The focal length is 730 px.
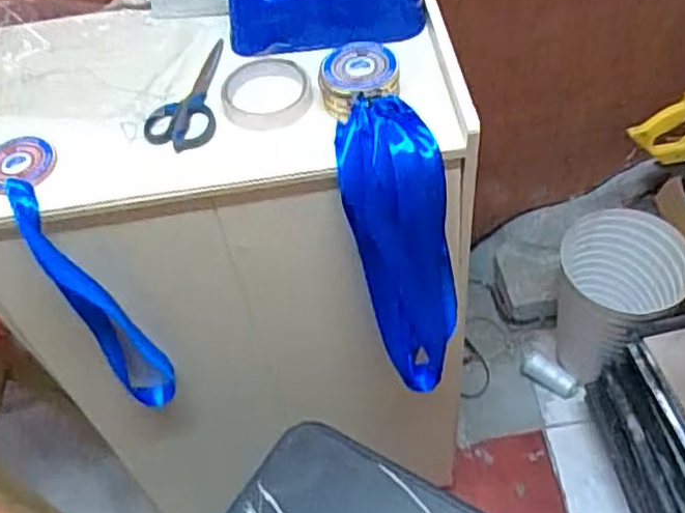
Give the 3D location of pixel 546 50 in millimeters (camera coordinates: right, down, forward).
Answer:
(349, -352, 1229)

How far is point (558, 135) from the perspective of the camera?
1.385m

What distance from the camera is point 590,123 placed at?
1.375 metres

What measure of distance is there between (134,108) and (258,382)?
1.368 ft

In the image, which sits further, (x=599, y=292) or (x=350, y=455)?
(x=599, y=292)

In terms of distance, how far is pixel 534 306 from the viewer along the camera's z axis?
1.461 meters

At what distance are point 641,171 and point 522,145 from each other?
10.40 inches

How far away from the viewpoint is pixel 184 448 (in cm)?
107.5

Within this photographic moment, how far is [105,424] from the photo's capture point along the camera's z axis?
1.048 meters

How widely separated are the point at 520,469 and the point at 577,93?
0.705m

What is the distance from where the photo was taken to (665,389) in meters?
1.088

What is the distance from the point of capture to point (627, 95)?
4.371 feet

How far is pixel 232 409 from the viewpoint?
1.035 metres

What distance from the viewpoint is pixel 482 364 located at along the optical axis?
4.787 feet

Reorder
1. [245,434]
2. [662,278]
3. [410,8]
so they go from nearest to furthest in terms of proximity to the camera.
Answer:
1. [410,8]
2. [245,434]
3. [662,278]

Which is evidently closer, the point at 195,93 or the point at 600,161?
the point at 195,93

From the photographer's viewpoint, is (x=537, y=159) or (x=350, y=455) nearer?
(x=350, y=455)

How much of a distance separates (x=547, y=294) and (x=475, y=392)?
24.5 centimetres

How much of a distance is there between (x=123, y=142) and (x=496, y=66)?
2.379 ft

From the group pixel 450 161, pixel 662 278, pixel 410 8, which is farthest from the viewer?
pixel 662 278

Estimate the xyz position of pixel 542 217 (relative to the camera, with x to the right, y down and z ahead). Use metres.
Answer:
(0.426, -0.084, 1.526)

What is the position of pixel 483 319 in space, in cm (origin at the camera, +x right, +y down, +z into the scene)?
(29.8, 13.3, 151.6)

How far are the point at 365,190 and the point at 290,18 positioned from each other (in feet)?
0.732
